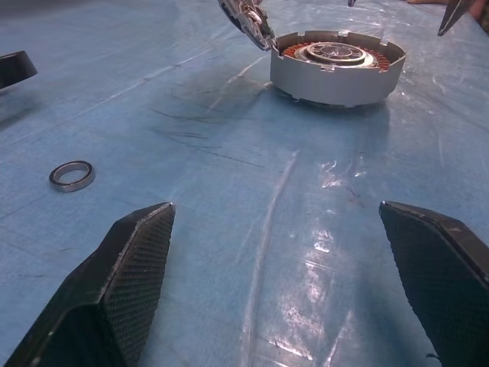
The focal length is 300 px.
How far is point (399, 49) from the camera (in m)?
0.211
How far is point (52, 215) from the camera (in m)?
0.128
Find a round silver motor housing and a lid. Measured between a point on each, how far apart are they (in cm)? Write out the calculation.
Round silver motor housing: pixel (326, 83), depth ≈ 18.5 cm
Lid: pixel (245, 14), depth ≈ 18.6 cm
Offset in the image plane ≈ 6.7 cm
Depth offset = 18.6 - 18.5 = 0.1 cm
Distance = √(offset in the image plane² + depth offset²) = √(6.7² + 0.1²) = 6.7 cm
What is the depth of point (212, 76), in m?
0.246
